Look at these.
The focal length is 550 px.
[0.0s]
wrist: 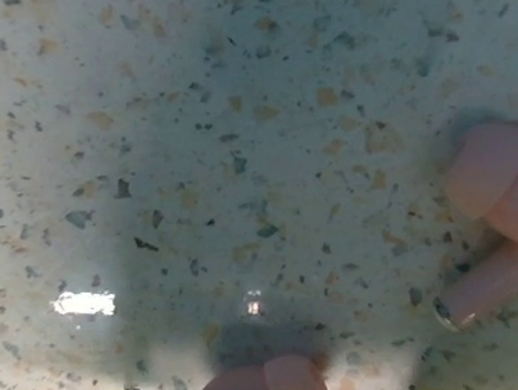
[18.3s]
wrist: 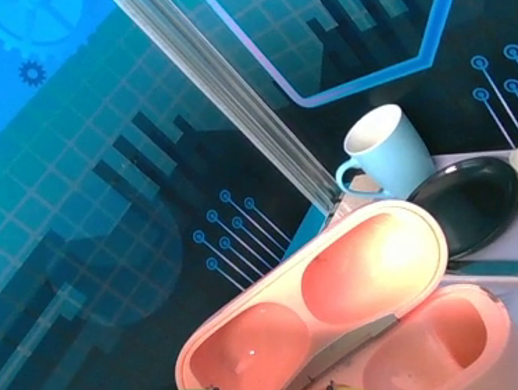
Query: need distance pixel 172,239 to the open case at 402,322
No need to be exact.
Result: 0.65 m.
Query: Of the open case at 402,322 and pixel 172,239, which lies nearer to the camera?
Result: The open case at 402,322.
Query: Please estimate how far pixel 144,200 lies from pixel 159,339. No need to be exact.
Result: 0.18 m.
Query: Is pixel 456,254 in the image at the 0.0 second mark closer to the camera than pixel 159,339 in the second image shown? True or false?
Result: True.
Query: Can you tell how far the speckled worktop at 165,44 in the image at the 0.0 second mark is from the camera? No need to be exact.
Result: 0.08 m.
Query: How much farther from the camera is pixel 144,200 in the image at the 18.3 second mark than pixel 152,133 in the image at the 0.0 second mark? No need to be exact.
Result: 0.64 m.
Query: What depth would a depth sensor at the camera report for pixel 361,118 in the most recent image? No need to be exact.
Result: 0.70 m.
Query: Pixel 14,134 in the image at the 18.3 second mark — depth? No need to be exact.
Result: 0.64 m.
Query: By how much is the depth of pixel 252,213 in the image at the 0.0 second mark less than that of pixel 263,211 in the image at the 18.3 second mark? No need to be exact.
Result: 0.75 m.
